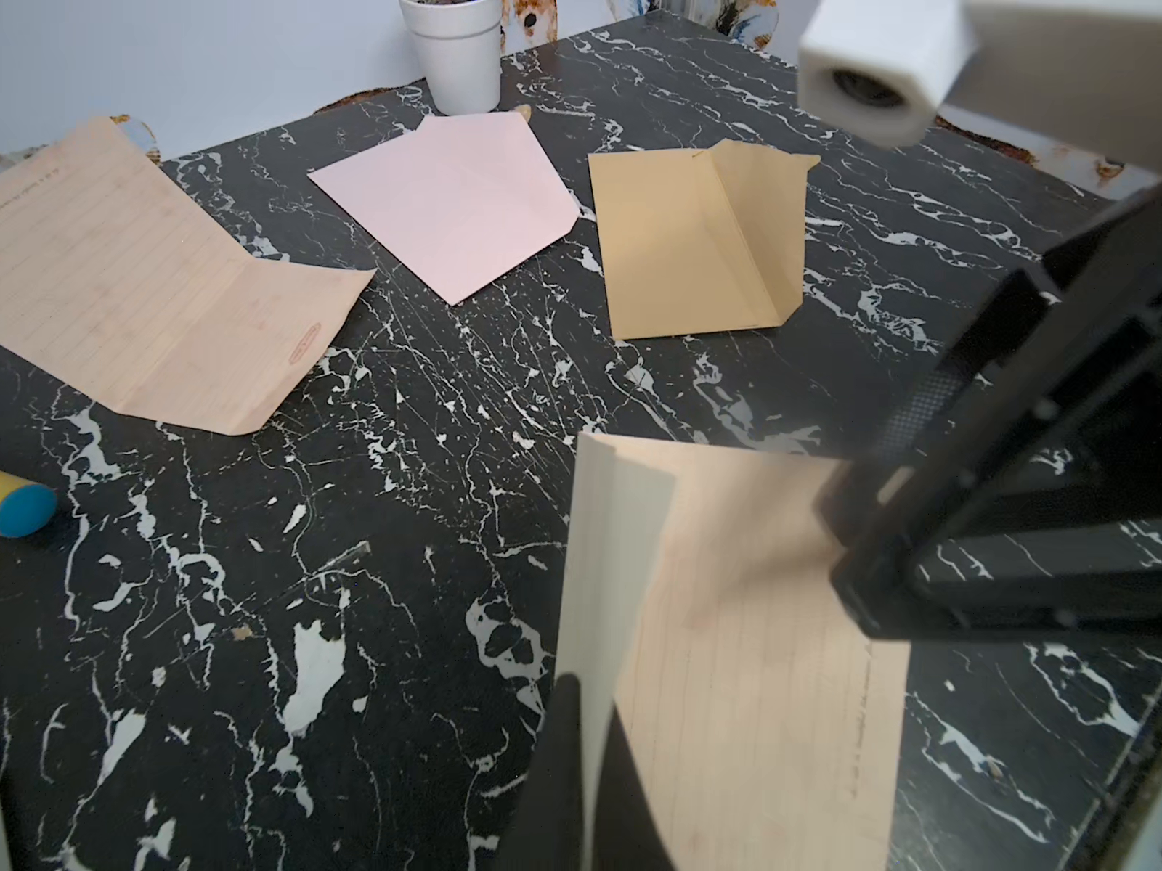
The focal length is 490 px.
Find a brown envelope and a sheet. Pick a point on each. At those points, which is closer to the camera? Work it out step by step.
Brown envelope: pixel (698, 215), depth ~ 38.3 cm
Sheet: pixel (78, 261), depth ~ 27.8 cm
Comparison: 27.8 < 38.3
Closer: sheet
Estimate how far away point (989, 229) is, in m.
0.373
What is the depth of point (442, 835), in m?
0.179
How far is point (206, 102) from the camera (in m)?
0.454
